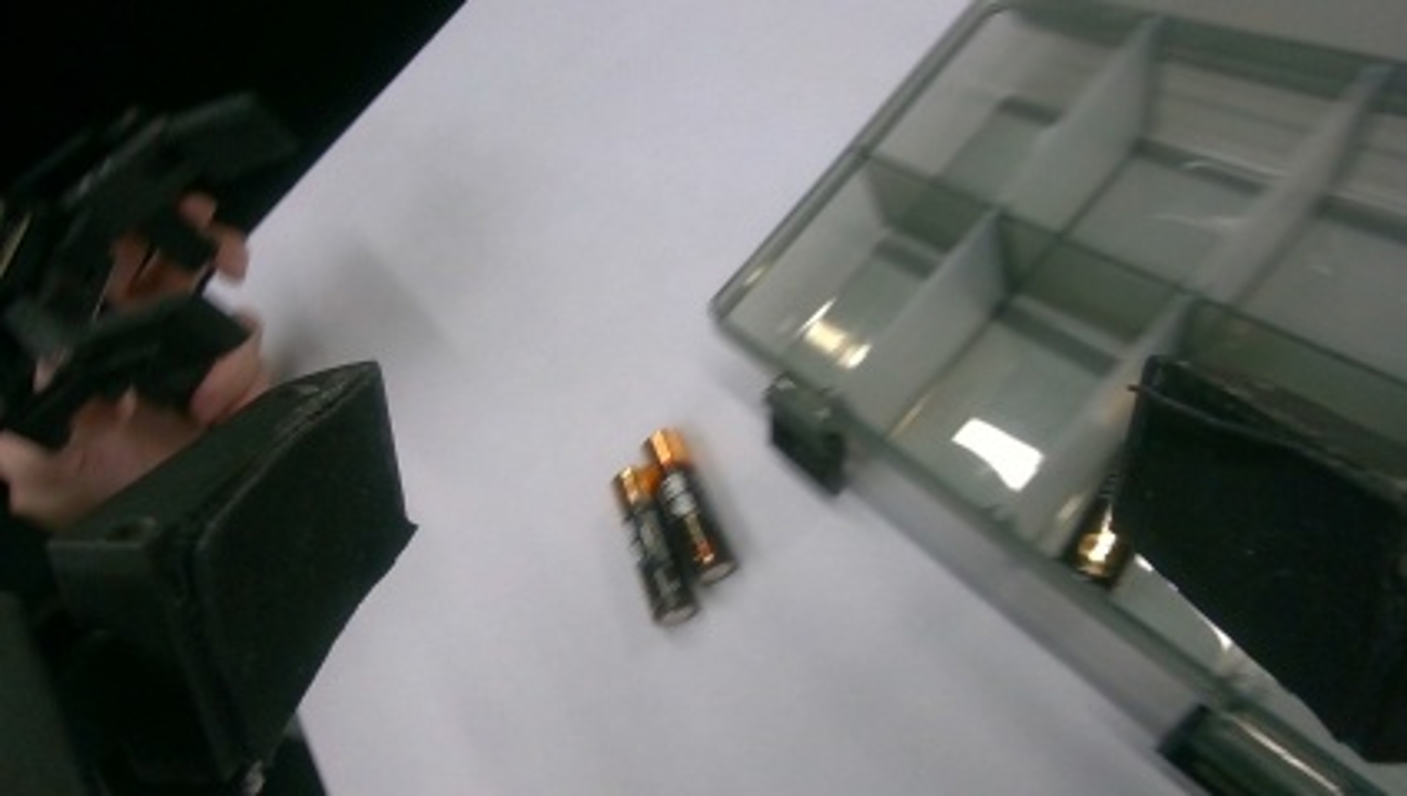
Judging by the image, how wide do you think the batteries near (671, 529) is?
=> 2.6 centimeters
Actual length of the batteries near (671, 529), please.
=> 5.4 centimeters or so.
